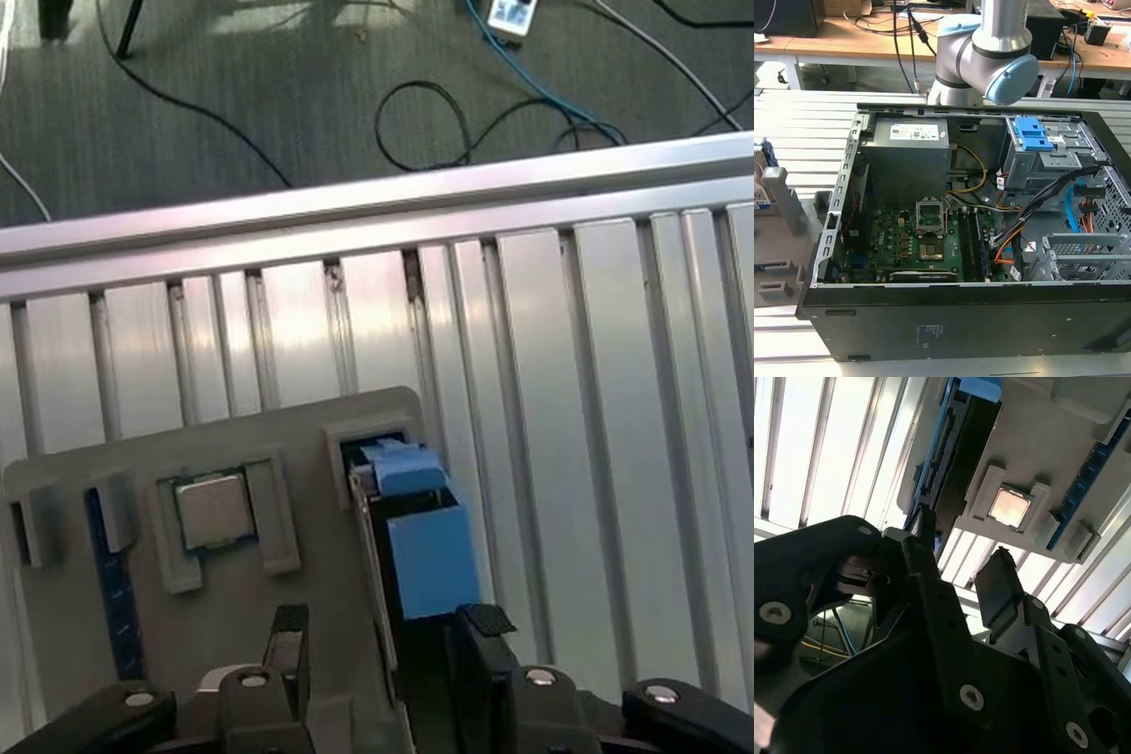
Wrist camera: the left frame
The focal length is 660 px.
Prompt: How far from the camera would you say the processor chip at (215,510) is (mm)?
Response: about 303 millimeters

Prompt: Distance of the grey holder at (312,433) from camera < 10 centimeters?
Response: nope

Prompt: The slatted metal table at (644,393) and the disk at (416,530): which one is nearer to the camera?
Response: the disk

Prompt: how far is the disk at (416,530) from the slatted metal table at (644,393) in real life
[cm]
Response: about 21 centimeters

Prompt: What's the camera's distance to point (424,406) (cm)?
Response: about 33 centimeters

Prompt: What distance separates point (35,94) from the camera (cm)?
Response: about 115 centimeters

